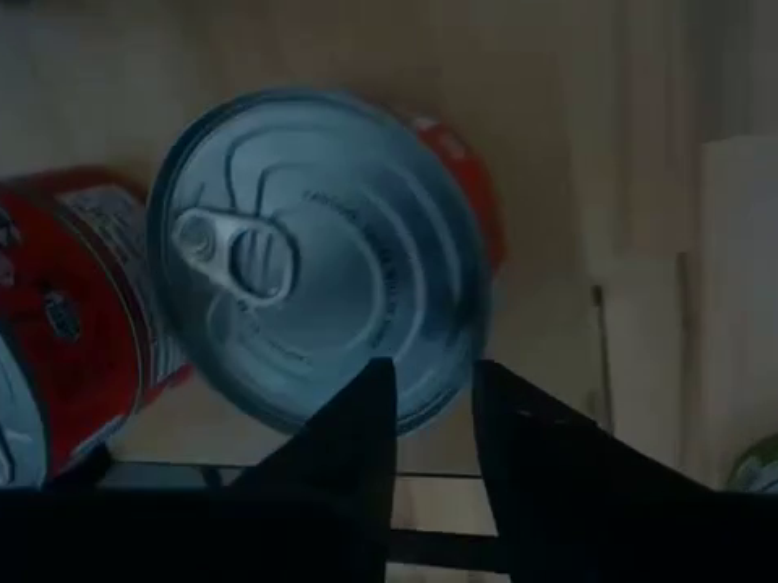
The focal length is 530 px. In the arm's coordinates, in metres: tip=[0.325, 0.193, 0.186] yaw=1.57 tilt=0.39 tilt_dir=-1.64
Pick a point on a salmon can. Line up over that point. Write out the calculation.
Salmon can: at (25, 347)
Where the gripper would land: (549, 228)
Gap right in the picture ≈ -0.085 m
Gap up in the picture ≈ 0.006 m, ignoring height (the point only appears below the landing spot because of the viewpoint)
Picture right, in the arm's axes = (cos(yaw), sin(yaw)) = (cos(1.57), sin(1.57)) = (0.001, 1.000)
Picture up, in the arm's axes = (-sin(yaw), cos(yaw)) = (-1.000, 0.001)
Move = gap right * picture right + gap up * picture up = -0.085 * (0.001, 1.000) + 0.006 * (-1.000, 0.001) = (-0.006, -0.085) m
Target = tip + move = (0.325, 0.193) + (-0.006, -0.085) = (0.319, 0.108) m
Distance to move = sqrt((-0.006)^2 + (-0.085)^2) = 0.085 m
Already lined up (within 0.02 m)? 0.085 >= 0.02, so no
